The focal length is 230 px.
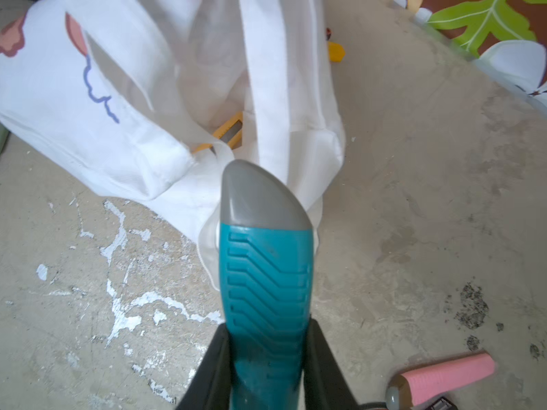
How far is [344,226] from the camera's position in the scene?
32.1cm

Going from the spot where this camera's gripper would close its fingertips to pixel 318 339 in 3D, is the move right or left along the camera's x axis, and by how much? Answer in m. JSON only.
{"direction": "right", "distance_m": 0.020}

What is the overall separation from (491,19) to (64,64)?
56.4 centimetres

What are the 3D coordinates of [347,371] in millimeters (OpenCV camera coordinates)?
(93, 197, 297)

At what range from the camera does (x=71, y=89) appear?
0.491 feet

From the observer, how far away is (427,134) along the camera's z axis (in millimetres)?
364

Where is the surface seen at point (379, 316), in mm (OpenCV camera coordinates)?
(140, 138, 313)

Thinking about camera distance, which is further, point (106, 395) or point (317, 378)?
point (106, 395)

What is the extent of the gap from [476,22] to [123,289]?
0.639 meters

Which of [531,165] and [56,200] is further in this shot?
[531,165]

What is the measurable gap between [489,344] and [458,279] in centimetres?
9.0

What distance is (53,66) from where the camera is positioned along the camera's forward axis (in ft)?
0.486

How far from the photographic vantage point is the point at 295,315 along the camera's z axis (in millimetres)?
80

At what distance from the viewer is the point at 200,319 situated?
0.275 m

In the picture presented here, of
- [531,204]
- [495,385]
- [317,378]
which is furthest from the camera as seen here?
[531,204]

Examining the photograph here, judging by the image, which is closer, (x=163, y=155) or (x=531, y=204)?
(x=163, y=155)

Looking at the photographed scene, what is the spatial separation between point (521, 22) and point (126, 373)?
702 mm

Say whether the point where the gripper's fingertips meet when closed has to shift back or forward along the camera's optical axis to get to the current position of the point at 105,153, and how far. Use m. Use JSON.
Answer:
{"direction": "forward", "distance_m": 0.061}

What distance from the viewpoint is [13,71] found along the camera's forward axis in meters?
0.152

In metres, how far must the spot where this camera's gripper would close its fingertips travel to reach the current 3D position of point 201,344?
0.221

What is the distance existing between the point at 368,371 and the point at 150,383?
0.266 metres

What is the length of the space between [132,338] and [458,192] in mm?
480

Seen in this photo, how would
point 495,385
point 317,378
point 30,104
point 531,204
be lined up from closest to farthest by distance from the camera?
point 317,378 → point 30,104 → point 495,385 → point 531,204

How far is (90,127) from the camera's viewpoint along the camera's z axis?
0.154 meters

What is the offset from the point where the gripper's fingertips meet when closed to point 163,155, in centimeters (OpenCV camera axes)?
(-6.2, -7.8, 4.1)

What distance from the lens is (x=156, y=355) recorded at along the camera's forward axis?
0.261 meters

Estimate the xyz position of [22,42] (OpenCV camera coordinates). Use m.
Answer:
(-0.173, -0.105, 0.149)
